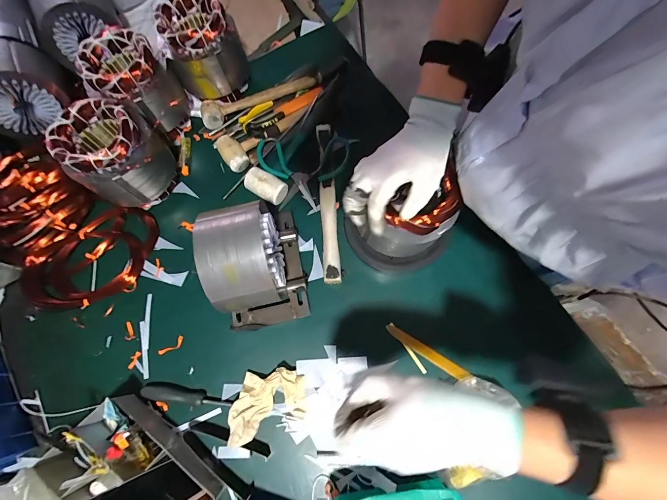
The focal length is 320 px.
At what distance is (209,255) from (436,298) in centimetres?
40.1

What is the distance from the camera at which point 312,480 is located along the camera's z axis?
492 millimetres

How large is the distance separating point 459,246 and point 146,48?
0.66 meters

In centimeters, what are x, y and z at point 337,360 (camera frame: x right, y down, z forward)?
(0.7, 19.0, 54.4)

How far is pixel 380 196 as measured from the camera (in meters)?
0.38

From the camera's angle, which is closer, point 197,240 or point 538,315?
point 197,240

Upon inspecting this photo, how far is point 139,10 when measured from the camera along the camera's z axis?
90.9 centimetres

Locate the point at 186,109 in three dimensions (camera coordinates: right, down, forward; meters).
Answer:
(-0.322, -0.307, 0.689)

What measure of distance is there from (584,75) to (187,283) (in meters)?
0.61

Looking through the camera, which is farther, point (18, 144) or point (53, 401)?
point (18, 144)

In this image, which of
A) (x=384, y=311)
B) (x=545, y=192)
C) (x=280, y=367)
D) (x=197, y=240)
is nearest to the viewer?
(x=545, y=192)

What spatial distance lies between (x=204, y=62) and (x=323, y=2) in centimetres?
87.9

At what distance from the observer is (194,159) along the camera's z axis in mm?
691

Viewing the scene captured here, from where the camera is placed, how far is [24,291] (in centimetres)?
59.0

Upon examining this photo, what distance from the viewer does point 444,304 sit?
58.1cm

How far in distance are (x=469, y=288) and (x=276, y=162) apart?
1.460 ft

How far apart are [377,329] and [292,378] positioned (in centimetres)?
17.0

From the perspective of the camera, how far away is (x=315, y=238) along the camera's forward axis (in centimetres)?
61.7

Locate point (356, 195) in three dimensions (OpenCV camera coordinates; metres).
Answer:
(0.029, -0.069, 0.397)

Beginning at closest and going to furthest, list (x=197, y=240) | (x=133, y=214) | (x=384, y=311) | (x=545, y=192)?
(x=545, y=192) < (x=197, y=240) < (x=384, y=311) < (x=133, y=214)

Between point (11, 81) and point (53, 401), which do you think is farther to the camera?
point (11, 81)

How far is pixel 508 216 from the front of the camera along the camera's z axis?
14.11 inches

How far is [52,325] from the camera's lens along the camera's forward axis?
0.57m
